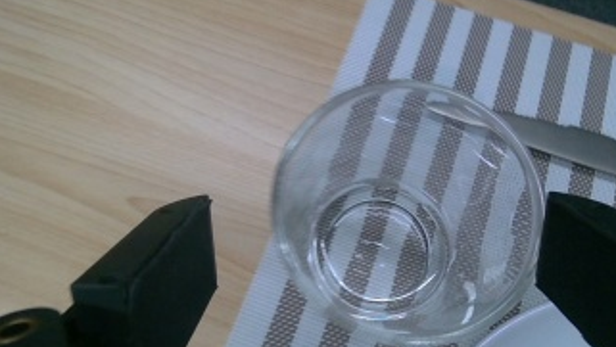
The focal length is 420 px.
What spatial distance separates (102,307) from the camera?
64mm

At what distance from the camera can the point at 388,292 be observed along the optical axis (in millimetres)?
183

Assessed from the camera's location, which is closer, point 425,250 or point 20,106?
point 425,250

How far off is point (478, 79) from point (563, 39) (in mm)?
58

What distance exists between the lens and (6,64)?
0.23 meters

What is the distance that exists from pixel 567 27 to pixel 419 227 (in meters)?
0.15

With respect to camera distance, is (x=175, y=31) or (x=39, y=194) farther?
(x=175, y=31)

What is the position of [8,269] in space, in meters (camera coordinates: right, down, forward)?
(-0.133, 0.043, 0.195)

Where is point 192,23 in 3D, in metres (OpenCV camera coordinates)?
(-0.063, -0.082, 0.238)

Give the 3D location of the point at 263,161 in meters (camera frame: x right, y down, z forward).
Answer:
(-0.021, -0.006, 0.208)

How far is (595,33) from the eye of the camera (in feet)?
0.74

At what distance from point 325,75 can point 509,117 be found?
0.10m

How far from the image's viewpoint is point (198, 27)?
23.7 centimetres

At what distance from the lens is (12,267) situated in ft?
0.64

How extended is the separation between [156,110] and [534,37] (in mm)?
209

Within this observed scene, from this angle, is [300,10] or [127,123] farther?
[300,10]

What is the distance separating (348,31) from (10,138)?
0.18 metres

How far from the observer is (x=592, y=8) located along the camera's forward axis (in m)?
1.05

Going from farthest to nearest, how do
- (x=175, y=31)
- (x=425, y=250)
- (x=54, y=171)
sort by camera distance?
1. (x=175, y=31)
2. (x=54, y=171)
3. (x=425, y=250)

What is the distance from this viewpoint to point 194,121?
217 mm

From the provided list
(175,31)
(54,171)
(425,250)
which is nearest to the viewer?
(425,250)

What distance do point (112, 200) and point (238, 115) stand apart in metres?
0.07

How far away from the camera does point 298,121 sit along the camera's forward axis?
215 mm
